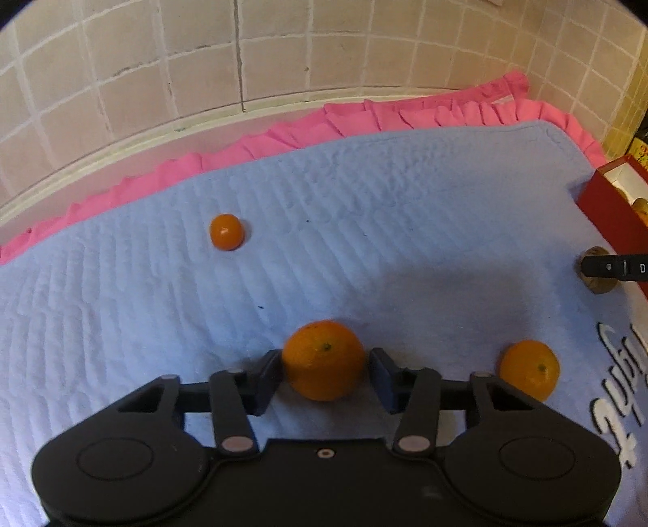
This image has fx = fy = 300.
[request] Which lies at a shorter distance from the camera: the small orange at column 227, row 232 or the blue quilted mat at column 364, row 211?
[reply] the small orange
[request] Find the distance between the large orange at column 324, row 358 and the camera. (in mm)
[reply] about 136 millimeters
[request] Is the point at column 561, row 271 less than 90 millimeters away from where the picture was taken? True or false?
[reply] false
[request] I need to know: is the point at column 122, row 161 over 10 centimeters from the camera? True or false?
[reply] true
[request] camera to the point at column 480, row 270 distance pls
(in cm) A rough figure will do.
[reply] about 21 centimeters
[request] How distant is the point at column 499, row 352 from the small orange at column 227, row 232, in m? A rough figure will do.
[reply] about 0.20 meters
